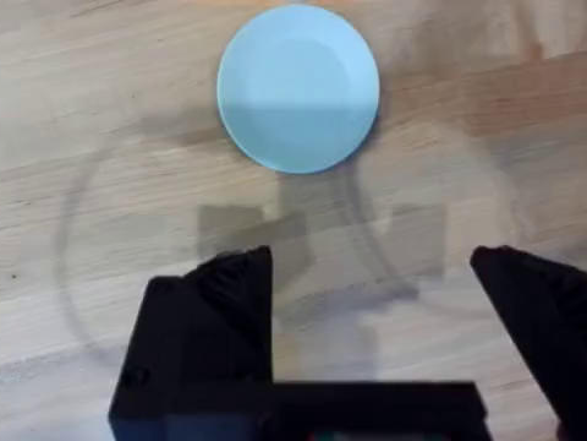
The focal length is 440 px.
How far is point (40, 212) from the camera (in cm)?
32.1
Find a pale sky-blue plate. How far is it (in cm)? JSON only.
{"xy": [297, 71], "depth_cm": 31.5}
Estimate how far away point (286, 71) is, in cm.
31.4
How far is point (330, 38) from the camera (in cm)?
31.1
